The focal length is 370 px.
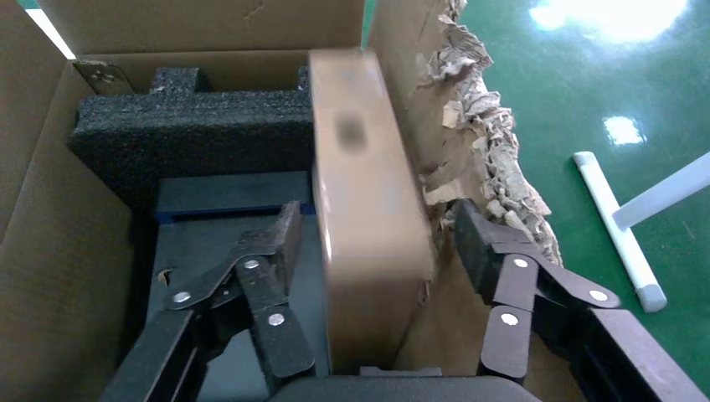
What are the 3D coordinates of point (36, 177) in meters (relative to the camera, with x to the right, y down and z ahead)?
(-0.246, -0.021, 0.277)

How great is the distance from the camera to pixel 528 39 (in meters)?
1.283

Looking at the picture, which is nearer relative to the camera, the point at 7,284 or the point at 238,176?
the point at 7,284

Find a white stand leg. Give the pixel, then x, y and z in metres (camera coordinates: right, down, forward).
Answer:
(622, 222), at (0.705, 0.046, 0.962)

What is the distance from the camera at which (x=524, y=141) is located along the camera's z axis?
1.104 m

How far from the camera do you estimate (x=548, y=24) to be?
1321 mm

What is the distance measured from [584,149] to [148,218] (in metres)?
1.176

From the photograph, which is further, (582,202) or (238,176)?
(582,202)

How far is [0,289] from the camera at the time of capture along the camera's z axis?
0.789ft

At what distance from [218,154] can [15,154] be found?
0.475 feet

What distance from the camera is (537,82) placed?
1.203 meters

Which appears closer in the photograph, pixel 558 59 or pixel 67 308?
pixel 67 308

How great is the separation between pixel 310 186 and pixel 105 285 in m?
0.222

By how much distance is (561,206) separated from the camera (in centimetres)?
102.1

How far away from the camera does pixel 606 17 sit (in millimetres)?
1358

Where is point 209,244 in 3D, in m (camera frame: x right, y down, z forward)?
(-0.150, 0.041, 0.371)

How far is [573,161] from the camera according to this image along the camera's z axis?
1.087 meters

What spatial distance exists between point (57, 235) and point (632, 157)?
137.2cm

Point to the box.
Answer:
[367,202]
